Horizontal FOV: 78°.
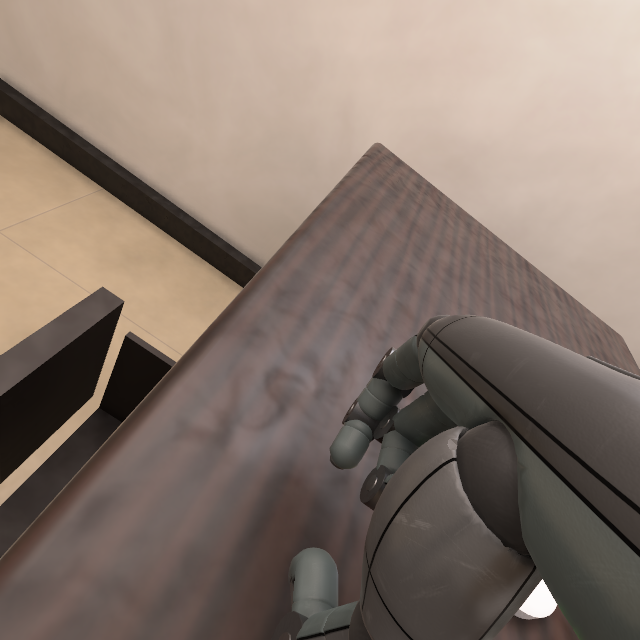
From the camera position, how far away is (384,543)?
0.088 m

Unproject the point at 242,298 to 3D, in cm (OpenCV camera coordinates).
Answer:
(-5.4, -1.5, 27.4)

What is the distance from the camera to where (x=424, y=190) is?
662mm

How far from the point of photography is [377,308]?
35.5 centimetres

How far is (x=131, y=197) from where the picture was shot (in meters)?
1.365

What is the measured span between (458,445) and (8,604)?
15.2 cm

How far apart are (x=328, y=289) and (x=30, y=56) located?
59.92 inches

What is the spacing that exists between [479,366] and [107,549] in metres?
0.151

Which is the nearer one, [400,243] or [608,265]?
[400,243]

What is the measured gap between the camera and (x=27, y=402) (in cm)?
37.4

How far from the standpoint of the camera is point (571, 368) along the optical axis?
8.1 centimetres

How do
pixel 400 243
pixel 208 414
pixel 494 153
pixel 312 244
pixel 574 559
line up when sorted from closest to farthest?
pixel 574 559, pixel 208 414, pixel 312 244, pixel 400 243, pixel 494 153

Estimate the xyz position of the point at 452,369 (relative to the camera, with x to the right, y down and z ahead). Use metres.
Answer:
(0.036, 0.014, 0.108)

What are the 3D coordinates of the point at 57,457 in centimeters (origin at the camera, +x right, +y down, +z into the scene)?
(-32.8, 17.2, 49.0)

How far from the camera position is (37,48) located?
1216mm

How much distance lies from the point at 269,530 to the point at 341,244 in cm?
27.6

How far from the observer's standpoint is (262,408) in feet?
0.737

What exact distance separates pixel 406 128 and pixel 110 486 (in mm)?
1099

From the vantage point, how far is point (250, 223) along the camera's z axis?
1342 mm

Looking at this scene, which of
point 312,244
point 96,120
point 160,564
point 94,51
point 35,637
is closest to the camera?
point 35,637

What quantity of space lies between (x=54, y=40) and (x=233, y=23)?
1.985 ft

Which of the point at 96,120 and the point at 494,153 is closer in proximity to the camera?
the point at 494,153

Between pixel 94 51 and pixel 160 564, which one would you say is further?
pixel 94 51
